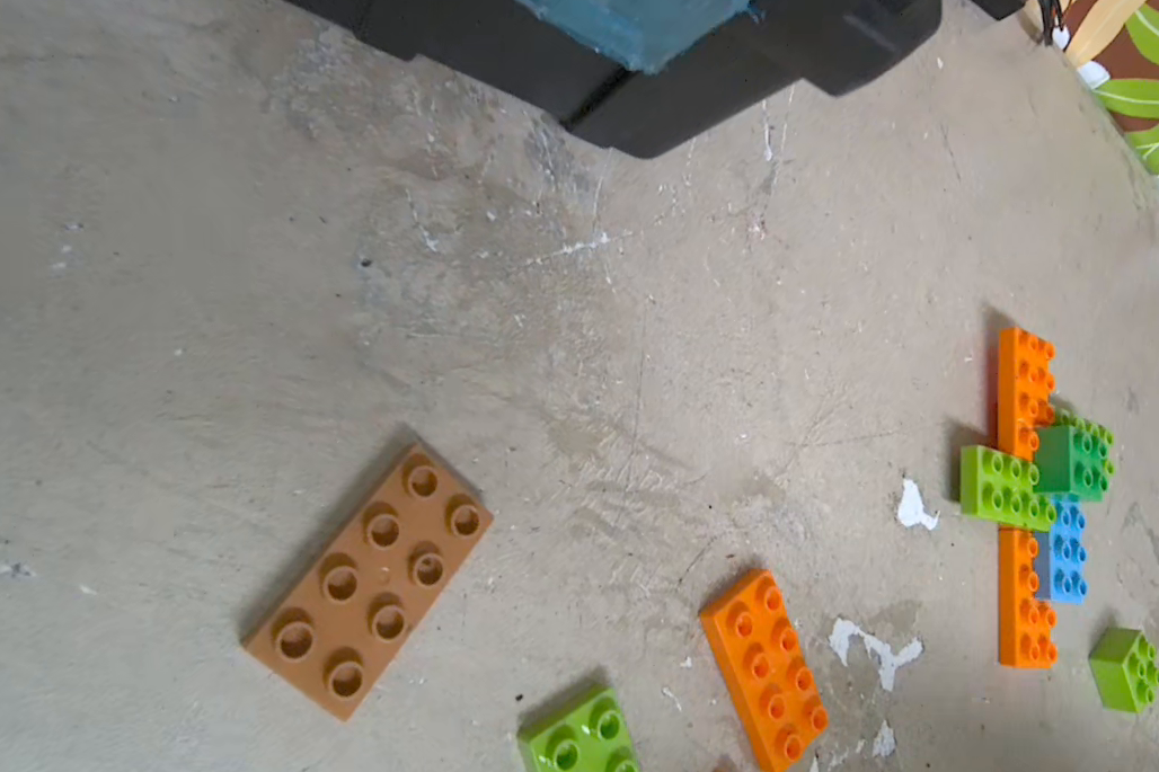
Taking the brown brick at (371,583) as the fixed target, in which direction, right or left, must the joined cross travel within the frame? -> left
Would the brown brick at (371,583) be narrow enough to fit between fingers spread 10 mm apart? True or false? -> False
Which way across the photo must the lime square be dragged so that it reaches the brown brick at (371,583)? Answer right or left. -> left
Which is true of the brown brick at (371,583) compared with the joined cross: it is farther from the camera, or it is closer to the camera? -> closer
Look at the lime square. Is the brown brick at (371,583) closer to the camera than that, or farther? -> closer
